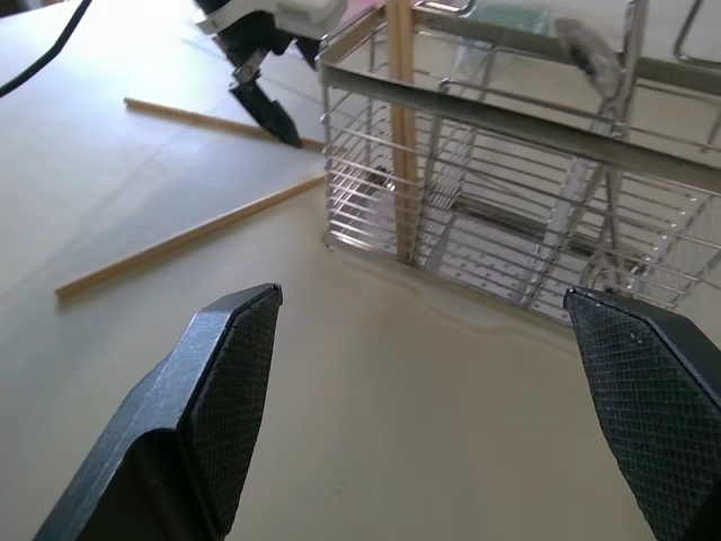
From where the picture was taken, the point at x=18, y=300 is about 28.8 cm away.
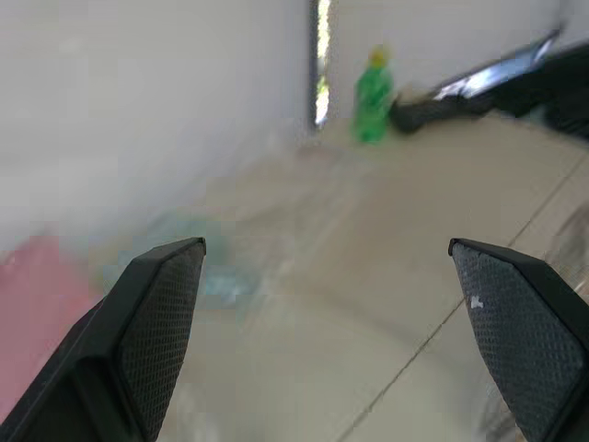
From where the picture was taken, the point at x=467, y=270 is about 9.6 cm away.
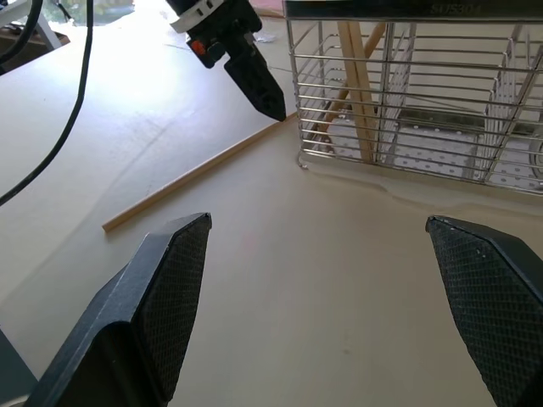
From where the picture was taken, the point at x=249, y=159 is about 33.2 cm away.
